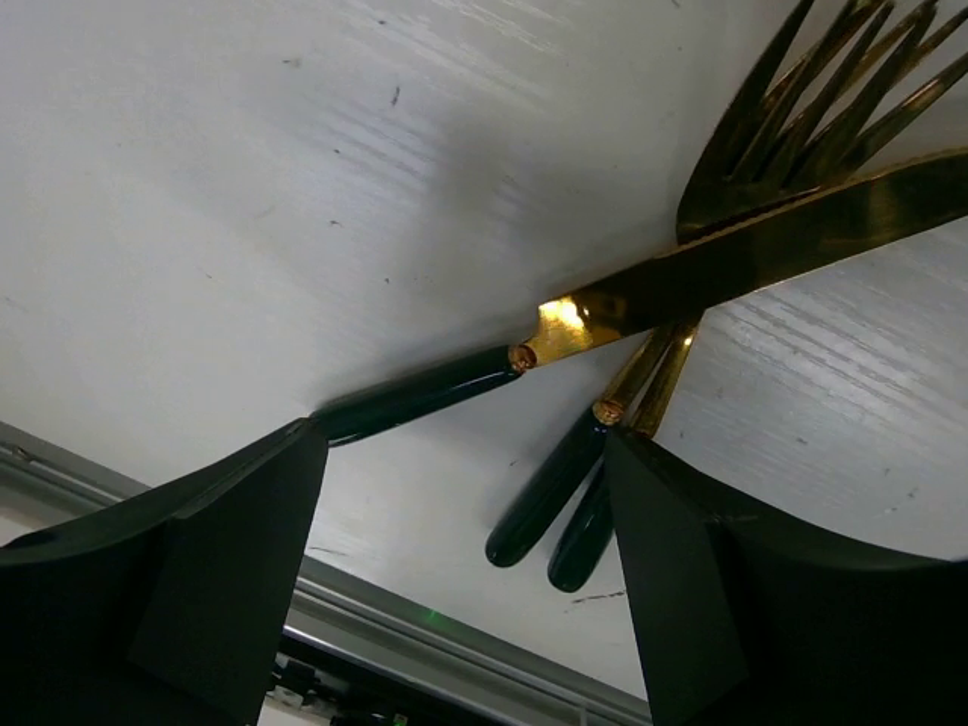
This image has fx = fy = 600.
Depth estimate for the fork at (764, 158), please. I need it in meters. Roughly is fine.
Answer:
around 0.12 metres
What lateral offset do the fingertips have to make up to be aligned with the fork at (764, 158) (meters)? Roughly is fine.
Answer:
right 0.06 metres
The teal handle at (378, 409) — left of the gripper or not?
Answer:
yes
Measured only along the gripper's pointing direction, how far away from the fingertips is the teal handle at (378, 409) (meters)? Roughly is fine.
Answer:
around 0.02 metres
